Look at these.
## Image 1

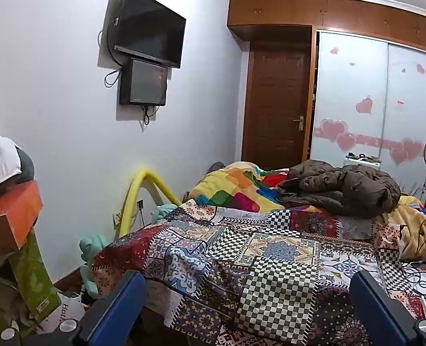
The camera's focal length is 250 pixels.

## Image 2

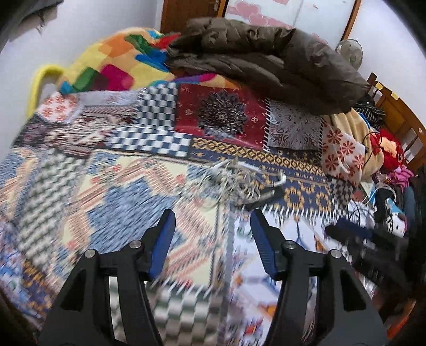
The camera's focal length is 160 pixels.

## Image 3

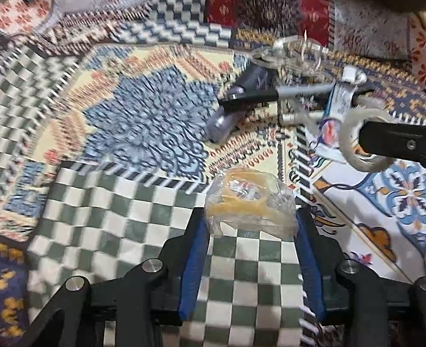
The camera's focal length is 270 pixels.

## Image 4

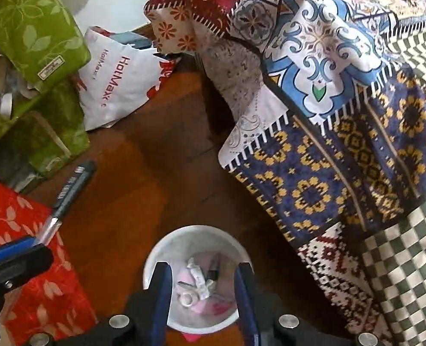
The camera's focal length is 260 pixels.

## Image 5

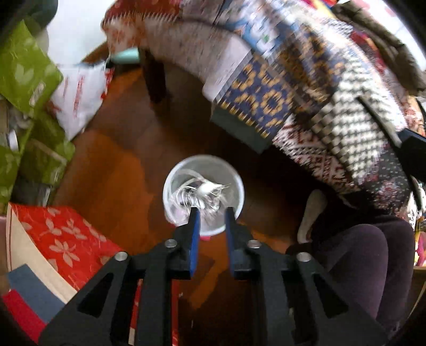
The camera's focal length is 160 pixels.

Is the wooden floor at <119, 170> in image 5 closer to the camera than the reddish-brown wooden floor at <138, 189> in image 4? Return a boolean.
True

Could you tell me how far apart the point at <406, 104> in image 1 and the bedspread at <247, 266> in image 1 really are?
2.59 m.

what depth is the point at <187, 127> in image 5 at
0.59 m.

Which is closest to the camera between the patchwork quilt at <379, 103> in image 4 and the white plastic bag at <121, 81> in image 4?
The patchwork quilt.

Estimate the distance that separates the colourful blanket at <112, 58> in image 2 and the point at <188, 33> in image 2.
0.26 m.

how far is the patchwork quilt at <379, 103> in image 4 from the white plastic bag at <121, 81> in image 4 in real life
0.70 m.

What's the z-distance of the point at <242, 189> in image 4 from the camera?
0.67 m.

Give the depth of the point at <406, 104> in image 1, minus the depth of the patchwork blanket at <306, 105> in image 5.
1.79 m.

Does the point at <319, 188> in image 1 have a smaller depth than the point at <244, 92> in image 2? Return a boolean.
False

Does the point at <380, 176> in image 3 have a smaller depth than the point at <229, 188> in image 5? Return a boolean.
True

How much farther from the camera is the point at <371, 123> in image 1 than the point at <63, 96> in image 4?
1.58 m.

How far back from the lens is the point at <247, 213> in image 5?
0.56 m.

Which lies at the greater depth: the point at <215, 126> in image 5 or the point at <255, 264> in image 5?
The point at <215, 126> in image 5.

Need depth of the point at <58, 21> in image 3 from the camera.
0.41 m.

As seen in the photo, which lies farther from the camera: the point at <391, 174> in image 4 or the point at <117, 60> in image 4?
The point at <117, 60> in image 4.

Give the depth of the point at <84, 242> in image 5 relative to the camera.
0.33 m.

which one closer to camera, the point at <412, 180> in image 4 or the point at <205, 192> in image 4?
The point at <412, 180> in image 4.

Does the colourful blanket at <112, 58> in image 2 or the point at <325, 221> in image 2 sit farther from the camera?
The colourful blanket at <112, 58> in image 2.

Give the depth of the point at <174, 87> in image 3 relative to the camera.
0.24 m.

